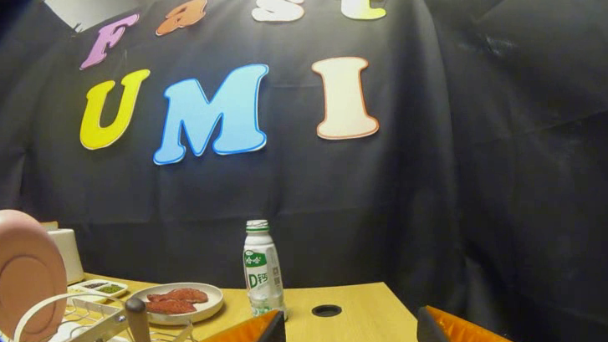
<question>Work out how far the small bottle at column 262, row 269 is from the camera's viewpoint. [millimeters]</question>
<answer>Somewhere near 378mm.</answer>
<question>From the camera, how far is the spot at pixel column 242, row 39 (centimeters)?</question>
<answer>That's 77.9cm.</answer>
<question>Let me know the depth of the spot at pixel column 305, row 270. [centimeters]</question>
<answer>It's about 59.9cm away.</answer>
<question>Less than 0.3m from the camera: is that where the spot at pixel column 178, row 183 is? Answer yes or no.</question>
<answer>No.</answer>
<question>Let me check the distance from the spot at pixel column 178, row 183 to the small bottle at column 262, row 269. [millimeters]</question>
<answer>About 423mm, straight-line.</answer>
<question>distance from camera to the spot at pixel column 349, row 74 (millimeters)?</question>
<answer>The depth is 719mm.</answer>
